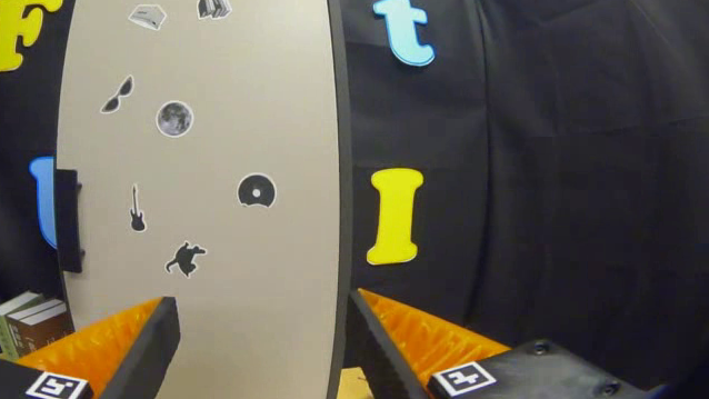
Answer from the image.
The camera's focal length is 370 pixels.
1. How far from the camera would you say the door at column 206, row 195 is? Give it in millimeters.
389 millimeters
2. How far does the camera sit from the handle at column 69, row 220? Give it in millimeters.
338 millimeters
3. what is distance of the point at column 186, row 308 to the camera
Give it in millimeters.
396 millimeters
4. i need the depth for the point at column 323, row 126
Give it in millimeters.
411 millimeters
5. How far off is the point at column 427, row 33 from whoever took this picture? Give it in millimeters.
1035 millimeters
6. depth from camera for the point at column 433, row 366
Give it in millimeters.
102 millimeters
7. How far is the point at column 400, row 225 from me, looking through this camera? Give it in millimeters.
1054 millimeters
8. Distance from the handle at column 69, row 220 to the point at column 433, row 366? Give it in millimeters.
441 millimeters
